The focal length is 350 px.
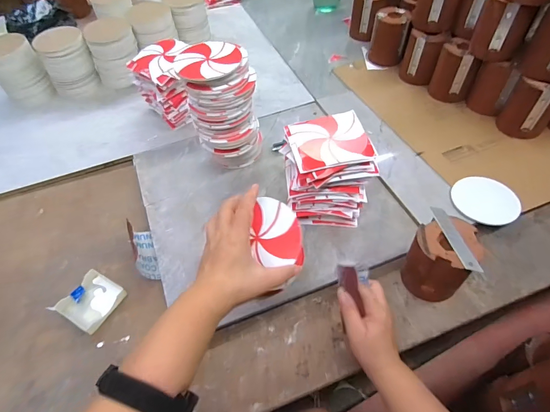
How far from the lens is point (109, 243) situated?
0.584 metres

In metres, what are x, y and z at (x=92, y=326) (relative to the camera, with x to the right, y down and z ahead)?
(-0.261, 0.173, 0.494)

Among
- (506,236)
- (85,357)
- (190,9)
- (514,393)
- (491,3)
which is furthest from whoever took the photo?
(190,9)

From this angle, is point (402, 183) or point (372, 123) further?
point (372, 123)

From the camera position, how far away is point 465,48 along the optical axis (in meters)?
0.697

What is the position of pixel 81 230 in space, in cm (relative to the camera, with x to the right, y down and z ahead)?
(-33.3, 4.2, 59.9)

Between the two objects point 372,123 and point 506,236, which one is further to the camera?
point 372,123

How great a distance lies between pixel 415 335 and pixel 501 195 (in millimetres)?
280

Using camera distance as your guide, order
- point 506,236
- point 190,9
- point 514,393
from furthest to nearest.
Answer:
point 190,9 → point 506,236 → point 514,393

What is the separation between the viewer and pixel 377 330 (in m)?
0.417

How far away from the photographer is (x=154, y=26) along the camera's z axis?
0.800m

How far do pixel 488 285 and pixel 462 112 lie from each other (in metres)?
0.382

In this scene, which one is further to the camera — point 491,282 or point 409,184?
point 409,184

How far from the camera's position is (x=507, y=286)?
1.650ft

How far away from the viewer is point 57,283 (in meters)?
0.539

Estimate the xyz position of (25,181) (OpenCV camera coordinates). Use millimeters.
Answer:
(-488, -48, 679)

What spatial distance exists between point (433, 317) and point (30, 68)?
926 millimetres

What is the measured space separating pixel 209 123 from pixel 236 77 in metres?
0.083

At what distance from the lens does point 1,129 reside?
2.463 feet

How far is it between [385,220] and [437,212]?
0.350ft

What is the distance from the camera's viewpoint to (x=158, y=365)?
11.63 inches

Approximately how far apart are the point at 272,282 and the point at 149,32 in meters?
0.700

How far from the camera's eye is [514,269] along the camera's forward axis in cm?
52.4
